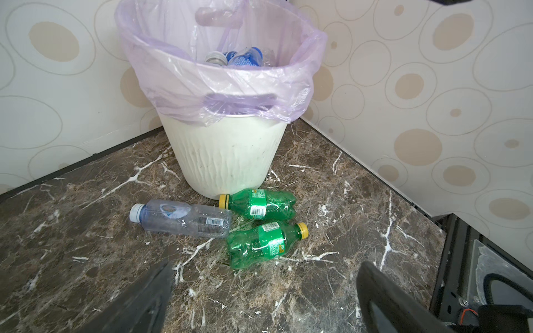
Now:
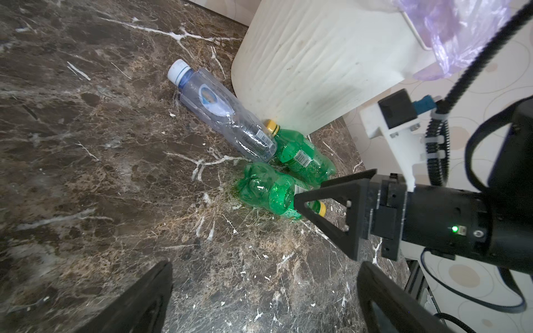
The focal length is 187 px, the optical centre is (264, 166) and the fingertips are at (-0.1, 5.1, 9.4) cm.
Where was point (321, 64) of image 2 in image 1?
[214, 156]
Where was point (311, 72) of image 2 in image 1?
[213, 163]
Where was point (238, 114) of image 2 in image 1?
[191, 211]
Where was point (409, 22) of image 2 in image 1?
[236, 116]
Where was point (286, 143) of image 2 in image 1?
[240, 205]
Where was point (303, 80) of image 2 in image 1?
[214, 168]
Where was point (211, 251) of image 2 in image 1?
out of view
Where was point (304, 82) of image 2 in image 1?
[216, 169]
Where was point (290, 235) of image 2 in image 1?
[278, 278]
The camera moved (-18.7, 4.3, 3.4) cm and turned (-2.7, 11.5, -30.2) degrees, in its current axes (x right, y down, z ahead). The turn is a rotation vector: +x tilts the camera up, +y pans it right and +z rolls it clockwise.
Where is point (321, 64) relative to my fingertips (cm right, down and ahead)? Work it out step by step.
Same point in image 1: (214, 156)
Lens distortion: small
Corrected for the turn = (214, 156) rotated by (2.7, -11.5, 30.2) degrees = (188, 111)
Disparity in x = 188 - 321 = -133 px
Pixels from centre = 188 - 264 = -76 px
Depth = (focal length * move right - pixels from centre * move ahead) / disparity = (187 * (-18.7) - (-76) * 3.4) / (-133) = (-3496.9 - (-258.4)) / (-133) = -3238.5 / (-133) = 24.3 cm
Right of the camera ~ 7.5 cm
Down from the camera ~ -12.4 cm
Offset = (right, down, depth) - fingertips = (7.5, -12.4, 24.3) - (-0.1, 5.1, 9.4) = (7.6, -17.5, 14.9) cm
Is that point where the fingertips would close? no
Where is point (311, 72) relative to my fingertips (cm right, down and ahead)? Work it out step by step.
Same point in image 1: (213, 163)
Lens distortion: small
Corrected for the turn = (213, 163) rotated by (2.7, -11.5, 30.2) degrees = (183, 116)
Disparity in x = 183 - 311 = -128 px
Pixels from centre = 183 - 264 = -81 px
Depth = (focal length * move right - pixels from centre * move ahead) / disparity = (187 * (-18.7) - (-81) * 3.4) / (-128) = (-3496.9 - (-275.4)) / (-128) = -3221.5 / (-128) = 25.2 cm
Right of the camera ~ 6.3 cm
Down from the camera ~ -11.8 cm
Offset = (right, down, depth) - fingertips = (6.3, -11.8, 25.2) - (-0.1, 5.1, 9.4) = (6.4, -16.9, 15.8) cm
Is that point where the fingertips would close? no
